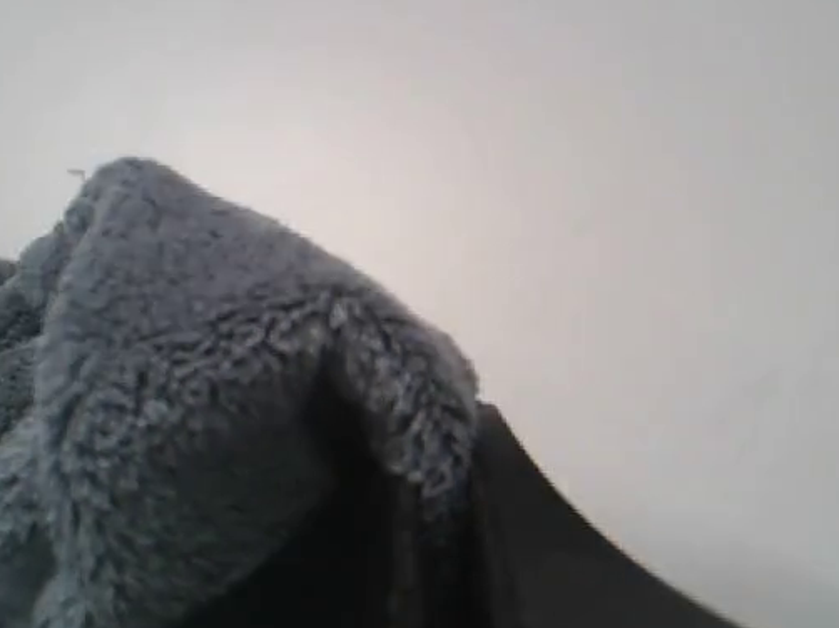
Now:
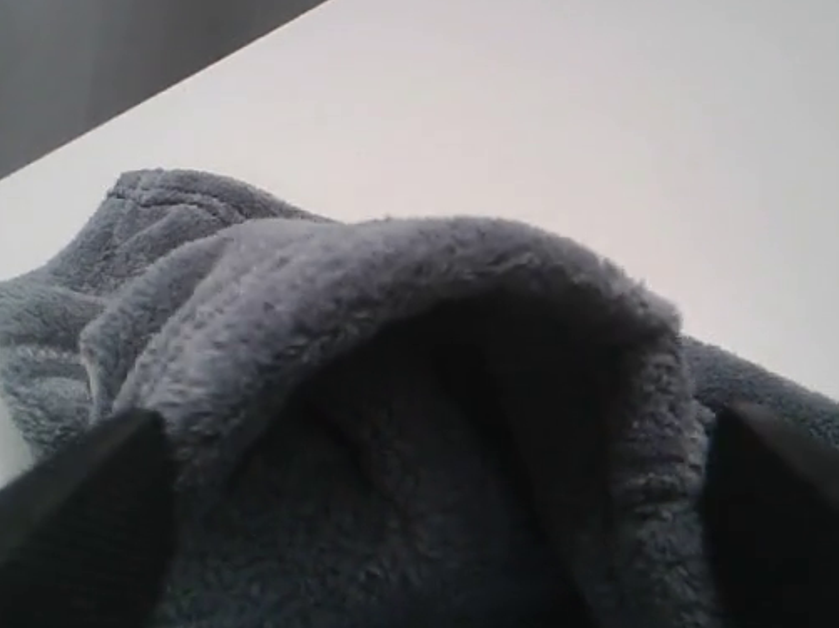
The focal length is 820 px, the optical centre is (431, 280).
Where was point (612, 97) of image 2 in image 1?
out of view
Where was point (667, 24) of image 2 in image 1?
out of view
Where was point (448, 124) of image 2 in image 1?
out of view
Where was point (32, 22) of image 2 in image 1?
out of view
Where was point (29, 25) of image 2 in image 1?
out of view
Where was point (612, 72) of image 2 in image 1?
out of view
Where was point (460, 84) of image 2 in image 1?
out of view
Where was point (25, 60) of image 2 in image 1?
out of view
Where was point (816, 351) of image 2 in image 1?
out of view
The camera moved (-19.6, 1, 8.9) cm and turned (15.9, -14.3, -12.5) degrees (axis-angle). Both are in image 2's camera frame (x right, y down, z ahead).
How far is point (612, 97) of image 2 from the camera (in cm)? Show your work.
Same point in image 1: out of view, so can't triangulate
Depth ≈ 31.8 cm
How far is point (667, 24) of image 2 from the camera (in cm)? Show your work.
Same point in image 1: out of view, so can't triangulate
Depth ≈ 34.9 cm
